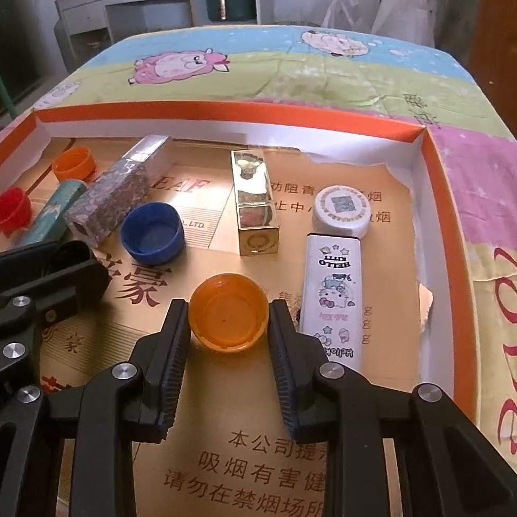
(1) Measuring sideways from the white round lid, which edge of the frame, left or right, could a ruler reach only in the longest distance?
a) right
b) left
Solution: b) left
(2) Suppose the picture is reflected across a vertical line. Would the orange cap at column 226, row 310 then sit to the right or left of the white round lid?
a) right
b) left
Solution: a) right
